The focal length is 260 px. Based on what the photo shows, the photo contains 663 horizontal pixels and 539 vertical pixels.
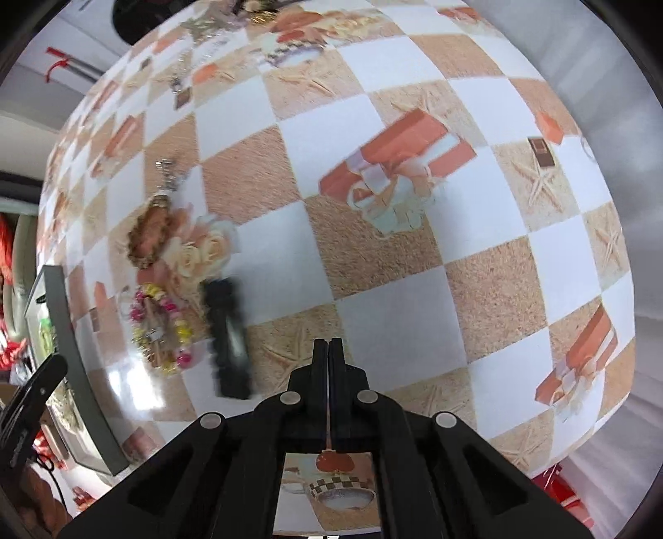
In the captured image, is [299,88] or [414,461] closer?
[414,461]

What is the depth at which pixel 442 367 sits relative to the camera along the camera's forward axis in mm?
138

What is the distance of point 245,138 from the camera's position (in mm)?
159

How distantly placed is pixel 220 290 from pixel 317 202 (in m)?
0.086

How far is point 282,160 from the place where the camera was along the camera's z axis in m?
0.155

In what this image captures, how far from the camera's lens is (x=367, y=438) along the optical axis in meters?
0.062

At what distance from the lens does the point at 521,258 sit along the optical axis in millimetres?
128

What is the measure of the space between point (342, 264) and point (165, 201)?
6.07 inches

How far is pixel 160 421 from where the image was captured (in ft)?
0.587

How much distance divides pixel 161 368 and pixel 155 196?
0.474 feet

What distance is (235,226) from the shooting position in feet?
0.526

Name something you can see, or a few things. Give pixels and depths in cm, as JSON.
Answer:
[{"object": "black comb", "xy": [228, 336], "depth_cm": 16.2}]

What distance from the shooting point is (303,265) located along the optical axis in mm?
152

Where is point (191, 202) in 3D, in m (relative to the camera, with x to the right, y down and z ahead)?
(-0.101, -0.061, 0.167)

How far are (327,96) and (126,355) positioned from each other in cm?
28.4

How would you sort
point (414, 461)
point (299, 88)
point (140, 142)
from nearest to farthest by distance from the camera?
point (414, 461)
point (299, 88)
point (140, 142)

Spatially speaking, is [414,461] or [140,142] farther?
[140,142]

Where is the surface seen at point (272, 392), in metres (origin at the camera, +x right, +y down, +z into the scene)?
(-0.035, 0.073, 0.157)
